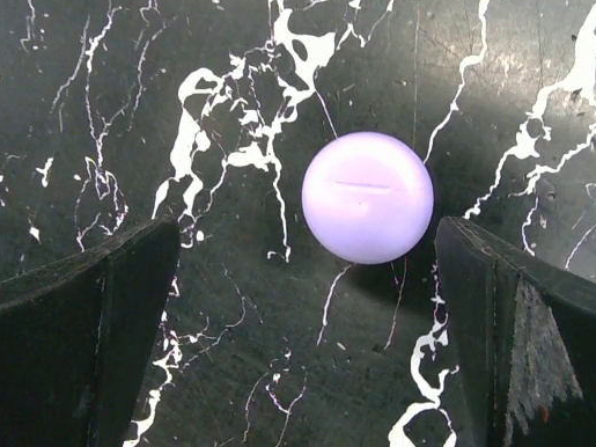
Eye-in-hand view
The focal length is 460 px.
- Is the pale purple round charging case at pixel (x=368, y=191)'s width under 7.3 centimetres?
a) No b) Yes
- b
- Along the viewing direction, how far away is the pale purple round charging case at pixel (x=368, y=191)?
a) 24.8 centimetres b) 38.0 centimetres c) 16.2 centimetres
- c
